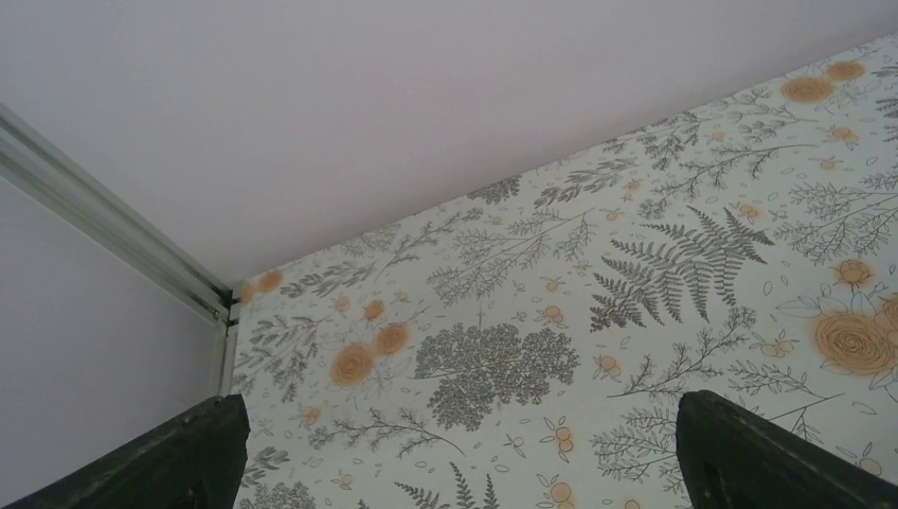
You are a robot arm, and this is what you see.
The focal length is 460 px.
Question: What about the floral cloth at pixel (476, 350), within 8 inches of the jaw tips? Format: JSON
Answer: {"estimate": false}

